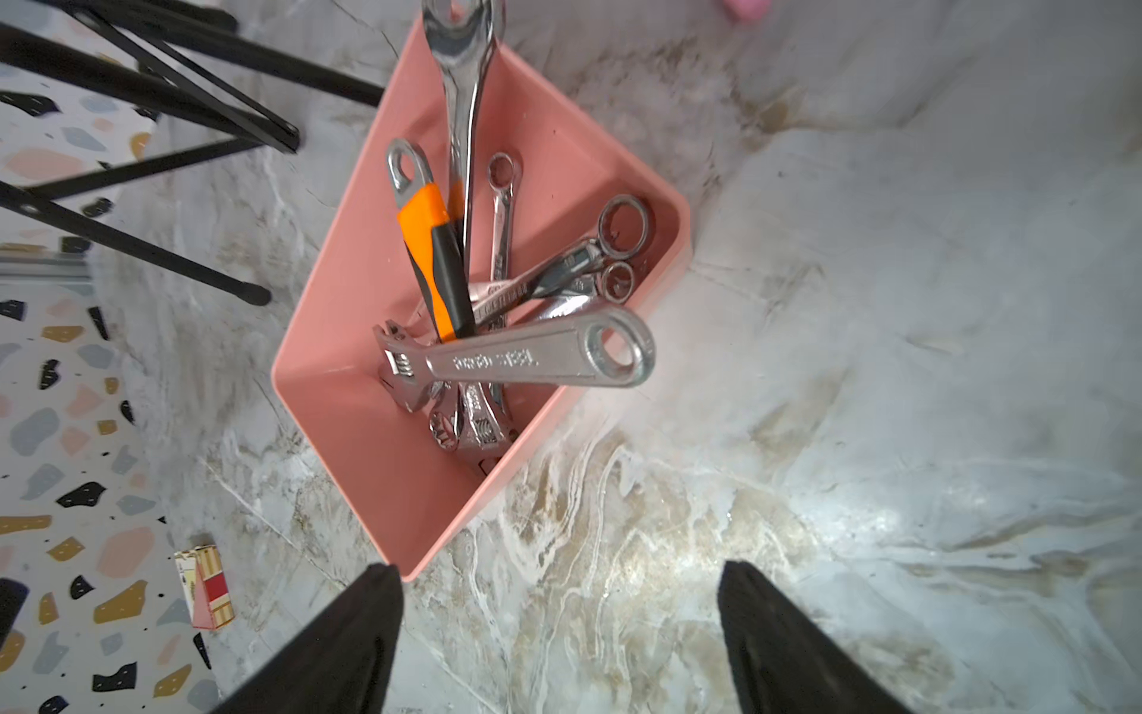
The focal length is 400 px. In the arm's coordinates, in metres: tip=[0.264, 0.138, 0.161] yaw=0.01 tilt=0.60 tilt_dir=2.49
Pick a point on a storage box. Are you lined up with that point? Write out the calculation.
Storage box: at (365, 487)
Spot straight below the gripper: (691, 426)
Error right in the picture ≈ -0.173 m
Error up in the picture ≈ -0.041 m
Picture right, in the arm's axes = (cos(yaw), sin(yaw)) = (cos(0.01), sin(0.01)) = (1.000, 0.010)
Picture up, in the arm's axes = (-sin(yaw), cos(yaw)) = (-0.010, 1.000)
Move = error right × picture right + error up × picture up = -0.173 × (1.000, 0.010) + (-0.041) × (-0.010, 1.000) = (-0.173, -0.043) m
Goal = tip + move = (0.264, 0.138) + (-0.173, -0.043) = (0.091, 0.095) m
Length of the move = √((-0.173)² + (-0.043)²) = 0.178 m
Lined up (within 0.02 m)? 0.178 ≥ 0.02, so no
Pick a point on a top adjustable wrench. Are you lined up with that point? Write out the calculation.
Top adjustable wrench: at (532, 361)
Spot straight below the gripper: (691, 426)
Error right in the picture ≈ -0.046 m
Error up in the picture ≈ 0.040 m
Picture right, in the arm's axes = (cos(yaw), sin(yaw)) = (cos(0.01), sin(0.01)) = (1.000, 0.010)
Picture up, in the arm's axes = (-sin(yaw), cos(yaw)) = (-0.010, 1.000)
Move = error right × picture right + error up × picture up = -0.046 × (1.000, 0.010) + 0.040 × (-0.010, 1.000) = (-0.046, 0.040) m
Goal = tip + move = (0.264, 0.138) + (-0.046, 0.040) = (0.218, 0.178) m
Length of the move = √((-0.046)² + 0.040²) = 0.061 m
Lined up (within 0.02 m)? 0.061 ≥ 0.02, so no
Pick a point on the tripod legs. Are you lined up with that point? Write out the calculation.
Tripod legs: at (185, 112)
Spot straight below the gripper: (691, 426)
Error right in the picture ≈ -0.327 m
Error up in the picture ≈ 0.182 m
Picture right, in the arm's axes = (cos(yaw), sin(yaw)) = (cos(0.01), sin(0.01)) = (1.000, 0.010)
Picture up, in the arm's axes = (-sin(yaw), cos(yaw)) = (-0.010, 1.000)
Move = error right × picture right + error up × picture up = -0.327 × (1.000, 0.010) + 0.182 × (-0.010, 1.000) = (-0.329, 0.179) m
Goal = tip + move = (0.264, 0.138) + (-0.329, 0.179) = (-0.065, 0.317) m
Length of the move = √((-0.329)² + 0.179²) = 0.375 m
Lined up (within 0.02 m)? 0.375 ≥ 0.02, so no
